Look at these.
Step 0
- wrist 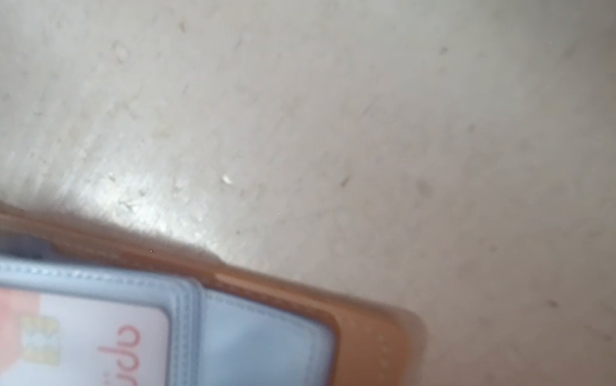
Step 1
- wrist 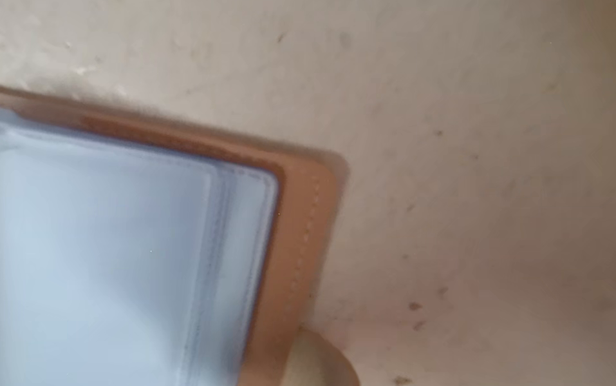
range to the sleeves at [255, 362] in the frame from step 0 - 8.3 centimeters
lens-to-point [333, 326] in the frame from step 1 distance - 11.3 centimeters
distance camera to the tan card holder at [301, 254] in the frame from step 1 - 10.1 centimeters
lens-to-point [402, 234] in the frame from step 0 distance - 8.1 centimeters
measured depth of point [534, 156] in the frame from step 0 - 7.7 centimeters
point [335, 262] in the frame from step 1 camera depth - 10.7 centimeters
